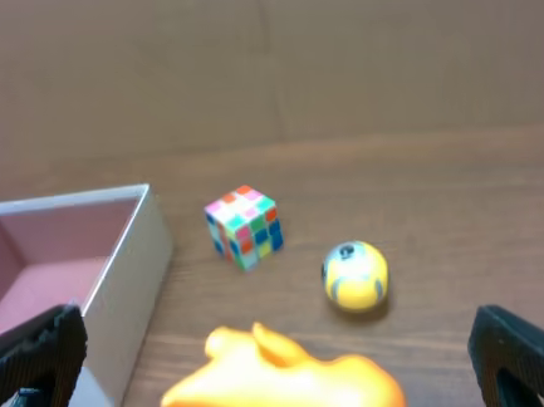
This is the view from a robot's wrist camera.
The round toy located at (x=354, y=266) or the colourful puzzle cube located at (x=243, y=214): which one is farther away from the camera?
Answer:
The colourful puzzle cube.
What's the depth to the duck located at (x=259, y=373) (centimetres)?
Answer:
26.0 cm.
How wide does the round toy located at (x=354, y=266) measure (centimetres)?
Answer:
5.5 cm.
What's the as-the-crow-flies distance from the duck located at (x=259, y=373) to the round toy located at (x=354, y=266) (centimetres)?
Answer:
11.8 cm.
